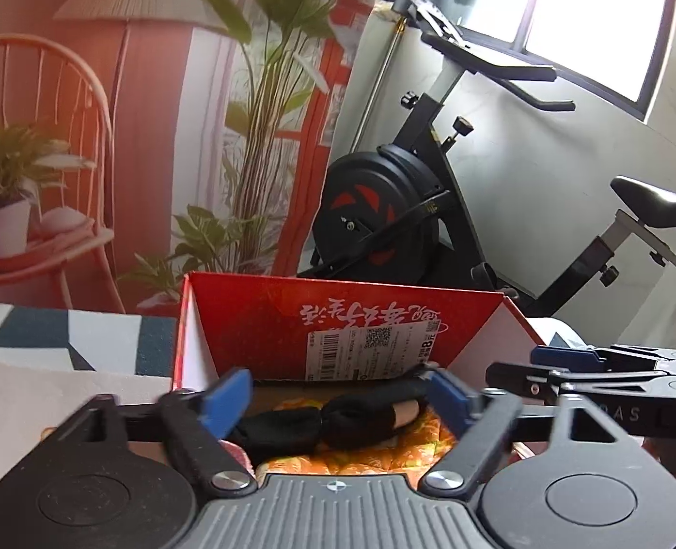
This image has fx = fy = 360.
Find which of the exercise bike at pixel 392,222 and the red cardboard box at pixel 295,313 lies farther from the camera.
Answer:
The exercise bike is farther.
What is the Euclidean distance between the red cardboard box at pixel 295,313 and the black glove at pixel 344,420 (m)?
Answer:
Just about 0.09m.
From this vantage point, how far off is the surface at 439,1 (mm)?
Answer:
1125mm.
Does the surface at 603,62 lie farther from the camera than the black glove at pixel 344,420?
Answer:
Yes.
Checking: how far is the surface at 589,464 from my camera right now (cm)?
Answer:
Its depth is about 5cm.
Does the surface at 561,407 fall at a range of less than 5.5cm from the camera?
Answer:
No.
